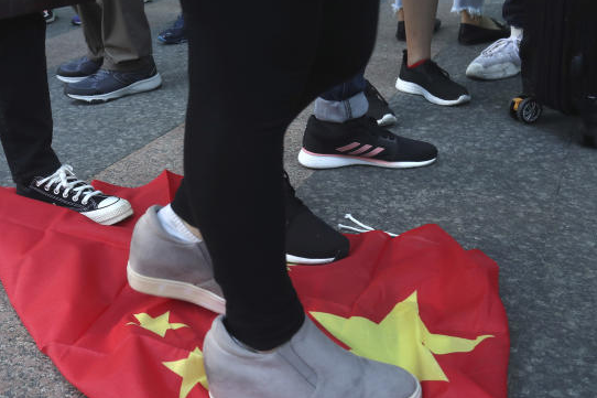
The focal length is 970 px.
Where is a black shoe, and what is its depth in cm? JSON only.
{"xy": [360, 146], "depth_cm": 175.4}
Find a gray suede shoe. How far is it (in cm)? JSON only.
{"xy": [307, 384], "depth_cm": 106.9}
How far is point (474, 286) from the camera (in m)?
1.290
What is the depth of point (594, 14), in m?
1.730
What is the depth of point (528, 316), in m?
1.282
